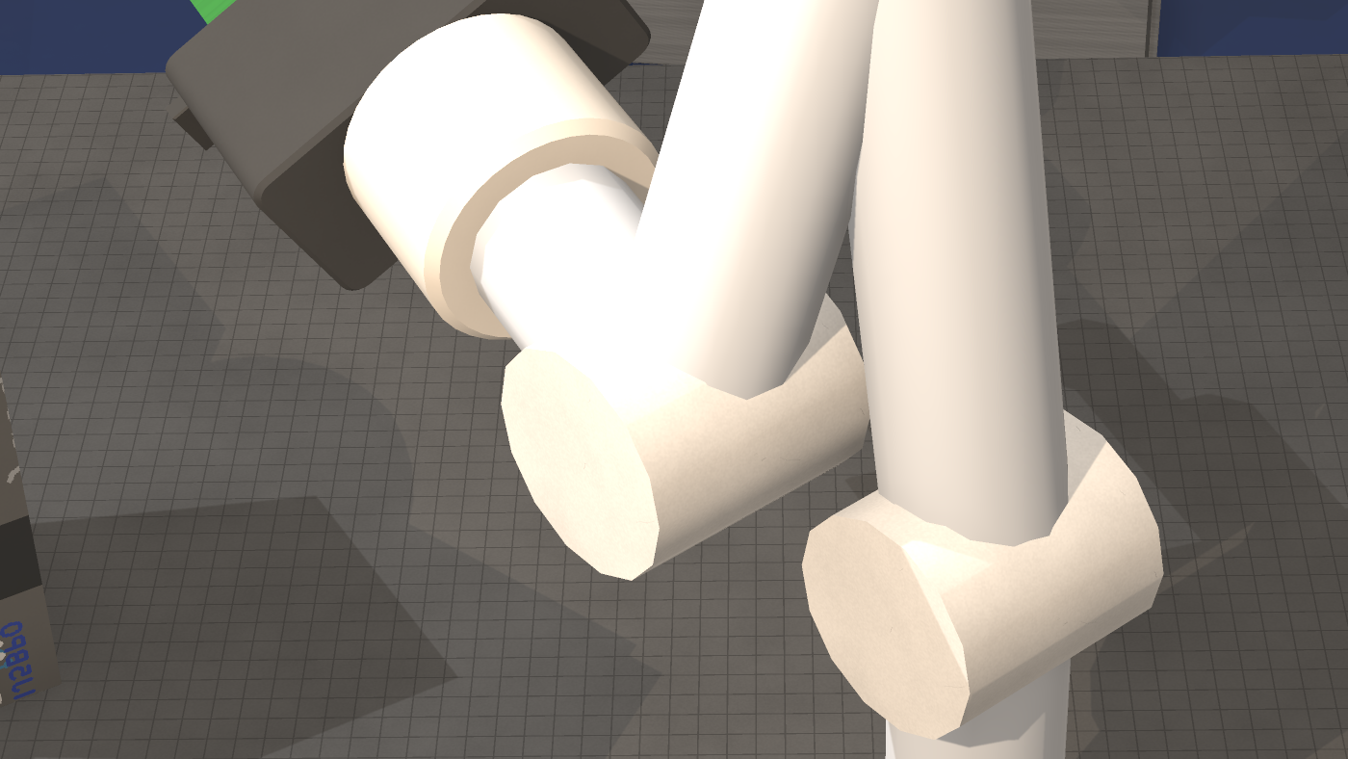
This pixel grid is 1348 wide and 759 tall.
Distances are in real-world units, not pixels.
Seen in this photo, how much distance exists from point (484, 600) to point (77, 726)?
0.135m

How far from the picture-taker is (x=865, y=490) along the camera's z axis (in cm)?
109.7

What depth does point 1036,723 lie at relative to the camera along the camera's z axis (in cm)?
82.6

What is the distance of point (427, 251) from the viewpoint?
0.824 metres

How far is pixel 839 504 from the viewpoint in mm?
1092

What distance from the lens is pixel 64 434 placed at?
113.4 cm

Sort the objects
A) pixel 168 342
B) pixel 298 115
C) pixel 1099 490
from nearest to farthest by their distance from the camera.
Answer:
1. pixel 1099 490
2. pixel 298 115
3. pixel 168 342

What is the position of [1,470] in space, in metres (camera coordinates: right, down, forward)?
(-0.200, 0.027, 0.976)

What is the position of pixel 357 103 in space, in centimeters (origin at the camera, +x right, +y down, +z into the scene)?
(-8.2, -7.2, 85.3)

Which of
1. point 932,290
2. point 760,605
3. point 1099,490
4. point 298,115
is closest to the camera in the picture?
point 932,290

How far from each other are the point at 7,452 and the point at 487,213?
0.223 m

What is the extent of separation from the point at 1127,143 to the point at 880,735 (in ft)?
1.114

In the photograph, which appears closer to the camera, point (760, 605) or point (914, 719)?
point (914, 719)

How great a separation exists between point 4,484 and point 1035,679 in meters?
0.339

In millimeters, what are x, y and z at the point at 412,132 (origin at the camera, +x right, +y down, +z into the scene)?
(-66, -62, 831)

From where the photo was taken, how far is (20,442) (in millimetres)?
1131

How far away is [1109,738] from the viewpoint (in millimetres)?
1000

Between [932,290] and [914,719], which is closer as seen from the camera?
[932,290]

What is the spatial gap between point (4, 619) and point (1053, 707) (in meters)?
0.350

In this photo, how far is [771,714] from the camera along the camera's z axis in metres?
1.013

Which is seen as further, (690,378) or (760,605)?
(760,605)

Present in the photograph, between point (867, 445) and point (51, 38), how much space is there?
1839mm

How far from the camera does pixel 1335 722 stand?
1.003m
